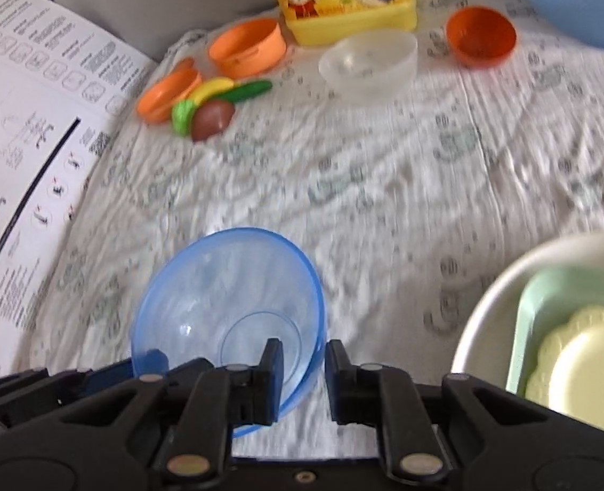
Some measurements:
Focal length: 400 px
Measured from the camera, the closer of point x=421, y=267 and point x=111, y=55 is point x=421, y=267.
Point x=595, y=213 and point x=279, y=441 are 25 centimetres apart.
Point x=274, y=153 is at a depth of 35 centimetres.
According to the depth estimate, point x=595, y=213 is 21 centimetres from the camera.
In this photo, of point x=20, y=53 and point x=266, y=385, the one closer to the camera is point x=266, y=385.
